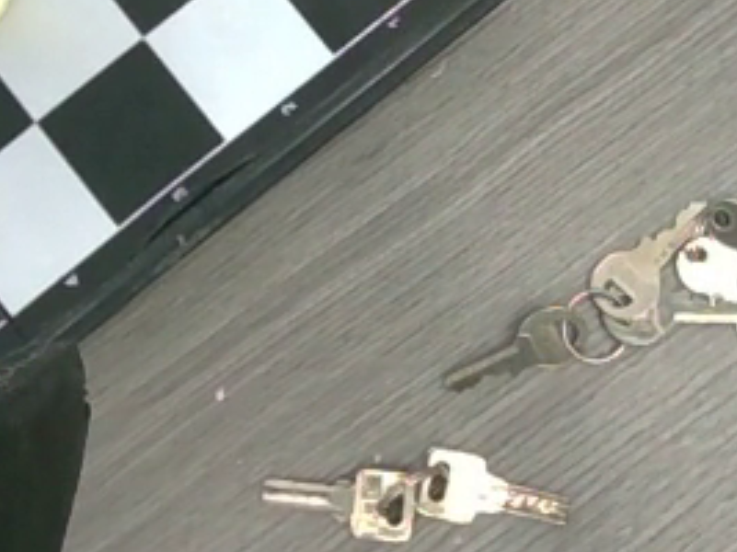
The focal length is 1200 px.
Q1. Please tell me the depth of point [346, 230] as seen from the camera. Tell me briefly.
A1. Looks like 32.7 centimeters.

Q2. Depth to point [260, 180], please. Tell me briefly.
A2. I'd say 30.8 centimeters.

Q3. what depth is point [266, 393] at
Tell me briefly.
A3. I'd say 32.6 centimeters.

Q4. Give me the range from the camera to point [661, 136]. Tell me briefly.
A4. Approximately 32.1 centimeters.

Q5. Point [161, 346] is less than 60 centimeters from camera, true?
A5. yes

